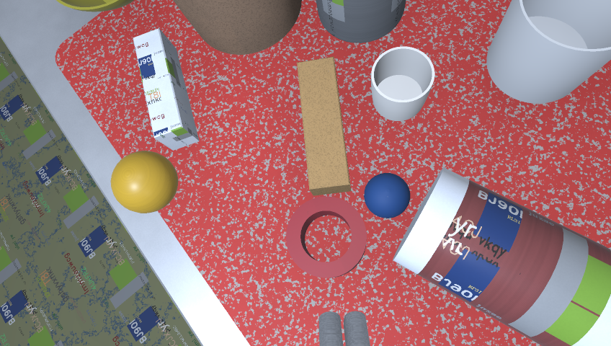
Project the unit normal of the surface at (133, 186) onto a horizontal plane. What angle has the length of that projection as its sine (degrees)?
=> 24 degrees.
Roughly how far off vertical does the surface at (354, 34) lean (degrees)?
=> 0 degrees.
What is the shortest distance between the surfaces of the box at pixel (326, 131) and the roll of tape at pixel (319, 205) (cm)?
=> 0.5 cm.
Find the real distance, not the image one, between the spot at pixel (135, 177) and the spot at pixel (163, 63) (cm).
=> 8.9 cm.
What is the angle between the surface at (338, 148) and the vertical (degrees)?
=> 90 degrees.
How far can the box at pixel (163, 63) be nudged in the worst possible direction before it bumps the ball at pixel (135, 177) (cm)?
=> 0.9 cm.
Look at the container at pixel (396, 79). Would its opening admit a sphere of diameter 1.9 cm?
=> Yes.
